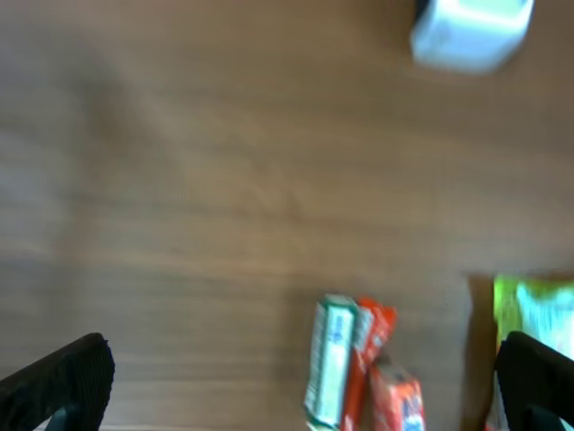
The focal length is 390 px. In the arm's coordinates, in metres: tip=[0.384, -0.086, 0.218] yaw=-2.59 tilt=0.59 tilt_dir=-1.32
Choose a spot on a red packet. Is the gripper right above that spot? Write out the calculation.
Red packet: pixel (397, 400)
Spot straight below the gripper: (249, 285)
Error right in the picture ~ 0.108 m
Error up in the picture ~ -0.082 m
Picture right, in the arm's axes = (cos(yaw), sin(yaw)) = (cos(-2.59), sin(-2.59)) = (-0.852, -0.524)
Picture up, in the arm's axes = (-sin(yaw), cos(yaw)) = (0.524, -0.852)
Move = error right * picture right + error up * picture up = 0.108 * (-0.852, -0.524) + (-0.082) * (0.524, -0.852) = (-0.135, 0.013) m
Target = tip + move = (0.384, -0.086) + (-0.135, 0.013) = (0.249, -0.073) m
Length of the move = sqrt((-0.135)**2 + 0.013**2) = 0.136 m
Lined up (within 0.02 m)? 0.136 >= 0.02, so no
